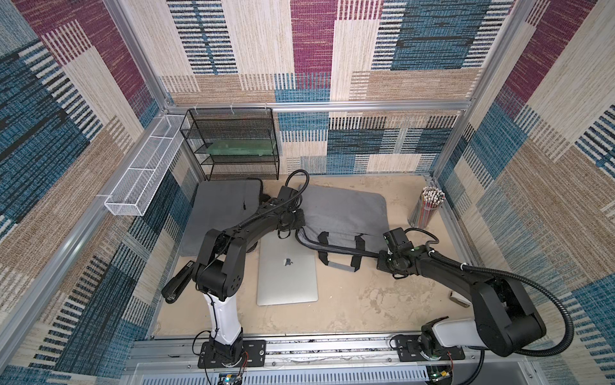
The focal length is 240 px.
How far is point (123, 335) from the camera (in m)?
0.737
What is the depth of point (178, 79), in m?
0.877
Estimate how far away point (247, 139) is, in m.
1.096
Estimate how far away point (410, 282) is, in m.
0.892
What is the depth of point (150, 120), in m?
0.880
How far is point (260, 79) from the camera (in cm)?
88.8
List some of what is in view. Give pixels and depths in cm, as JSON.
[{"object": "cup of coloured pencils", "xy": [431, 199], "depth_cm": 90.2}, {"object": "black wire mesh shelf", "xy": [228, 144], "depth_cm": 99.7}, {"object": "white wire mesh basket", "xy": [131, 193], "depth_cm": 71.9}, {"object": "green mat on shelf", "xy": [217, 146], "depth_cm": 100.7}, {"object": "white slotted cable duct", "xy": [389, 375], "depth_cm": 71.9}]
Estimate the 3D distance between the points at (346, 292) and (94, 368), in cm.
74.1
